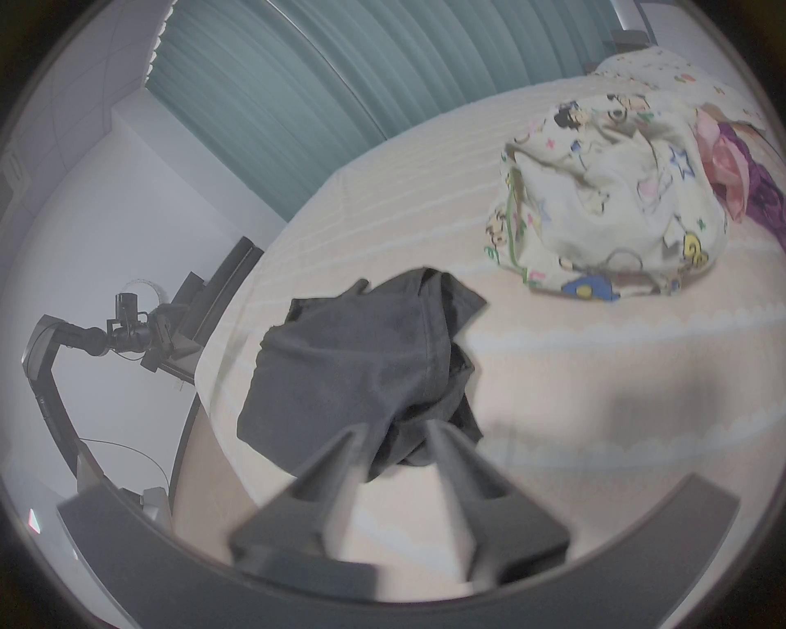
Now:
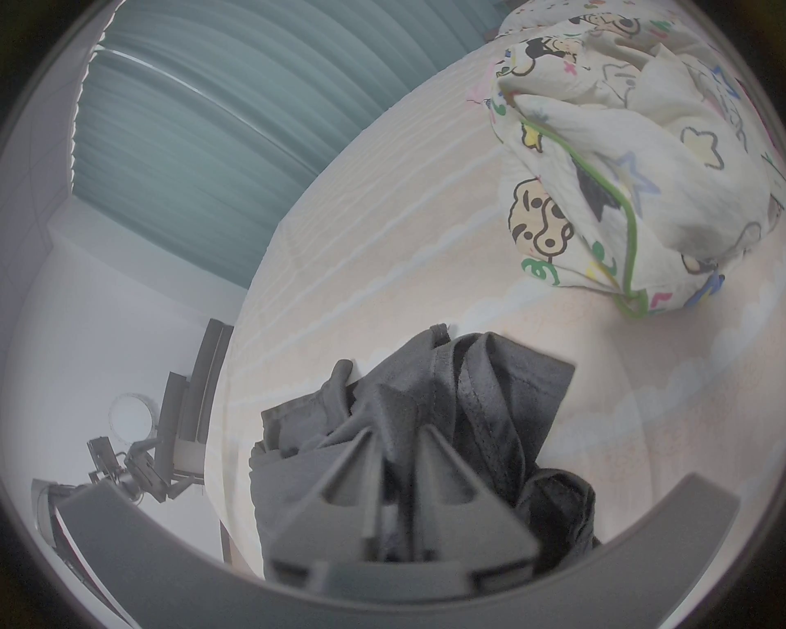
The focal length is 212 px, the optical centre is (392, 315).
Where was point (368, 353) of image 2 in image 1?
[380, 277]
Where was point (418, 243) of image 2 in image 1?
[439, 222]
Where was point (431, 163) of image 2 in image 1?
[474, 171]
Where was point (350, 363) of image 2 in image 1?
[367, 281]
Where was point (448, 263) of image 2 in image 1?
[450, 239]
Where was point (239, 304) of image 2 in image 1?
[277, 230]
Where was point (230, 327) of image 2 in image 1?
[259, 249]
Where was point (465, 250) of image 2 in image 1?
[463, 235]
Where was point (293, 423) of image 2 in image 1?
[312, 310]
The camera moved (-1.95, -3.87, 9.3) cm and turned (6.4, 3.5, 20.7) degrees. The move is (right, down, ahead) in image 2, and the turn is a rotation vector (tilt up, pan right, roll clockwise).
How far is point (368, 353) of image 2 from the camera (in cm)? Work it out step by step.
In image 1: (380, 277)
Lens distortion: small
Without the rotation = (380, 277) rotated by (-6.4, -3.5, -20.7) degrees = (359, 309)
Parallax in y = 309 − 353 = -44 px
Pixels from centre = 309 − 315 = -6 px
Depth = (focal length × move down − pixels from centre × move ahead) / parallax = (212 × (-3.87) − (-6) × 9.3) / (-44) = (-820.44 − (-55.8)) / (-44) = -764.64 / (-44) = 17.4 cm
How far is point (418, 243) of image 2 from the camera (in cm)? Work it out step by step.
In image 1: (439, 222)
Lens distortion: small
Without the rotation = (439, 222) rotated by (-6.4, -3.5, -20.7) degrees = (394, 241)
Parallax in x = 394 − 418 = -24 px
Pixels from centre = 394 − 392 = 2 px
Depth = (focal length × move right − pixels from centre × move ahead) / parallax = (212 × (-1.95) − 2 × 9.3) / (-24) = (-413.4 − 18.6) / (-24) = -432 / (-24) = 18.0 cm
